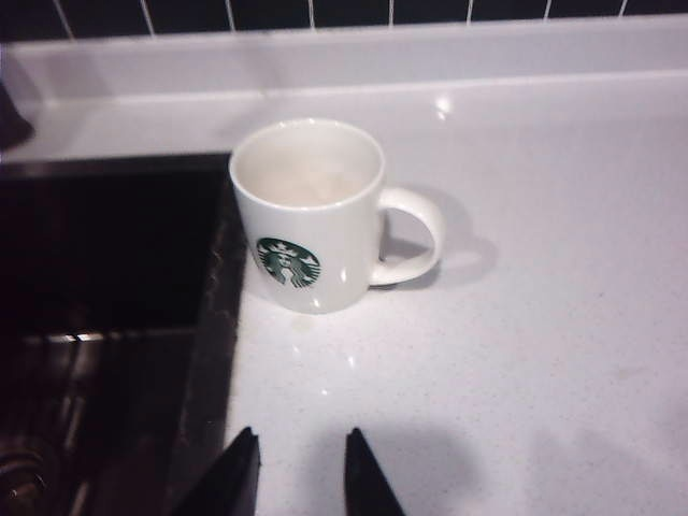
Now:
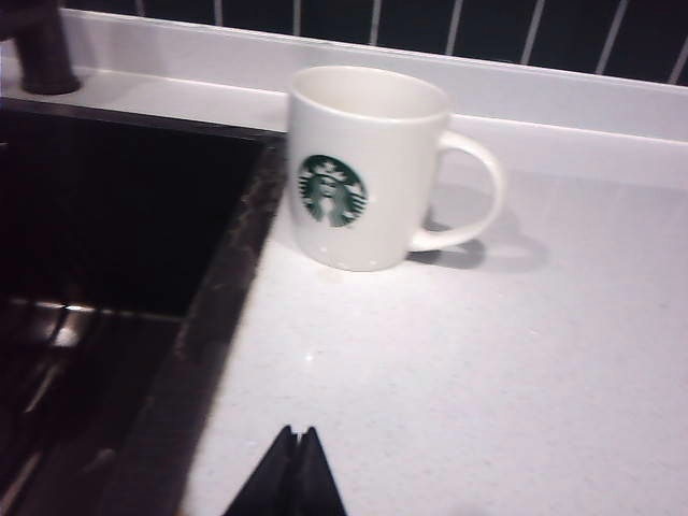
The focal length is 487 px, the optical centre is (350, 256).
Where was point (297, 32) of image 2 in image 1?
[233, 27]
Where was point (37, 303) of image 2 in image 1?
[50, 336]
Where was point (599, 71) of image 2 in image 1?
[547, 14]
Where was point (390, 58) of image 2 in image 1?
[332, 45]
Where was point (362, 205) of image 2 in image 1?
[318, 271]
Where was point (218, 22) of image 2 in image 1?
[152, 31]
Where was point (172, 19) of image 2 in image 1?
[105, 36]
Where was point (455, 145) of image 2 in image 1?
[393, 205]
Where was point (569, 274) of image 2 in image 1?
[517, 276]
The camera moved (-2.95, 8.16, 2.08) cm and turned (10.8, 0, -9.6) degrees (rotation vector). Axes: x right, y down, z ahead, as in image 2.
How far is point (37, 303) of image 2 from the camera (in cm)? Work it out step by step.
Same point in image 1: (50, 336)
Lens distortion: small
Without the rotation = (50, 336) rotated by (-10.8, 0, 9.6) degrees = (21, 379)
Disparity in y = 379 - 303 = 76 px
Pixels from centre = 379 - 256 = 123 px
Depth = (focal length × move down - pixels from centre × move ahead) / disparity = (487 × 8.16 - 123 × 2.08) / 76 = (3973.92 - 255.84) / 76 = 3718.08 / 76 = 48.9 cm
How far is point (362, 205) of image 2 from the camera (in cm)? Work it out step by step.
Same point in image 1: (318, 271)
Lens distortion: small
Without the rotation = (318, 271) rotated by (-10.8, 0, 9.6) degrees = (307, 358)
Disparity in y = 358 - 205 = 153 px
Pixels from centre = 358 - 256 = 102 px
Depth = (focal length × move down - pixels from centre × move ahead) / disparity = (487 × 8.16 - 102 × 2.08) / 153 = (3973.92 - 212.16) / 153 = 3761.76 / 153 = 24.6 cm
